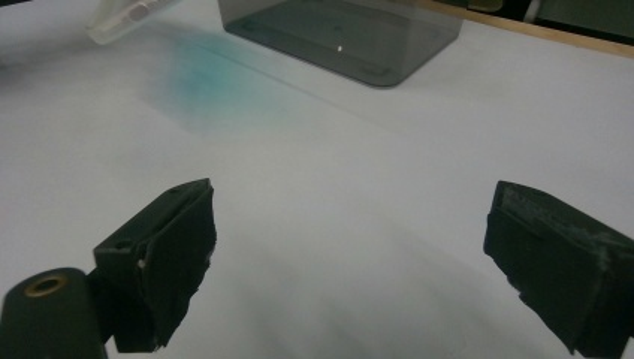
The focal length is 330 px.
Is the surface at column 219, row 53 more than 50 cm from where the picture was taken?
no
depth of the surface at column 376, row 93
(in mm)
~275 mm
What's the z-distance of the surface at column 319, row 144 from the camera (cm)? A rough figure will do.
~23 cm
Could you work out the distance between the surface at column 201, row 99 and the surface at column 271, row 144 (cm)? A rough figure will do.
~9 cm
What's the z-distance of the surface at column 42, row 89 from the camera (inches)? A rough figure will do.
~11 in
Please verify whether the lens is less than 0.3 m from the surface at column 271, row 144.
yes
